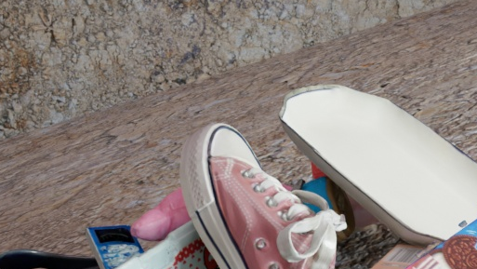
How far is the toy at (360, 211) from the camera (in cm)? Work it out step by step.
Opposite edges: (347, 195), (378, 223)
Physical size ≈ 4.4 cm
Size in pixels = sqrt((378 - 347)^2 + (223 - 195)^2) = 42 px
Focal length ≈ 850 px
Depth = focal length * physical size / size in pixels = 850 * 4.4 / 42 = 89.0 cm
